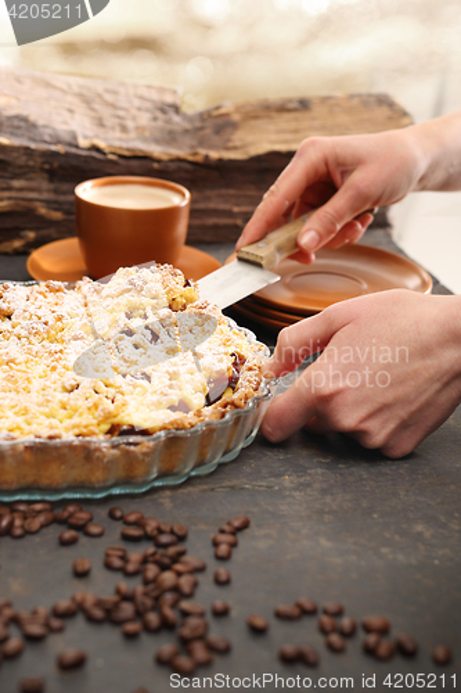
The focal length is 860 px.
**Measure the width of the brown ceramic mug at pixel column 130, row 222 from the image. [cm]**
I'd estimate 8.2 centimeters.

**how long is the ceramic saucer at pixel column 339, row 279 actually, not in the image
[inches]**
It comes to about 5.3 inches.

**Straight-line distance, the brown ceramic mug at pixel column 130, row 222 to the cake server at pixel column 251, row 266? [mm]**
That's roughly 96 millimeters.

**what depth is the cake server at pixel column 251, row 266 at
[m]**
Somewhere near 0.580 meters.

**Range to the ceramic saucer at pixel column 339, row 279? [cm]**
It's about 65.9 centimeters away.

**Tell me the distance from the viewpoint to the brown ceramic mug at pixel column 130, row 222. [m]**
0.609 meters from the camera.

